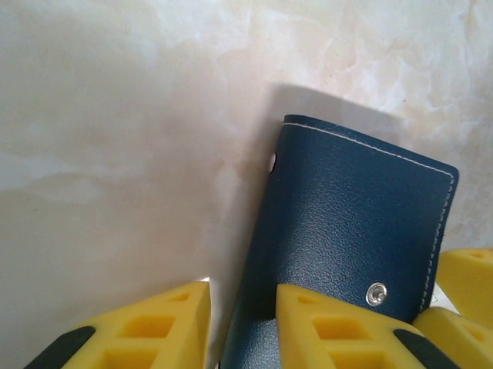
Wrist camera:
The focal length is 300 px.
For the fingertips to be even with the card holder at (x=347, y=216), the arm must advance 15 millimeters.
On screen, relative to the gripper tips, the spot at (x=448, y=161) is higher.
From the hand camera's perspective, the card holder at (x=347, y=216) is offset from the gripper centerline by 20 millimeters up.
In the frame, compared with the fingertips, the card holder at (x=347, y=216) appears higher.
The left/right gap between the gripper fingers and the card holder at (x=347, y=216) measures 33 millimeters to the right.
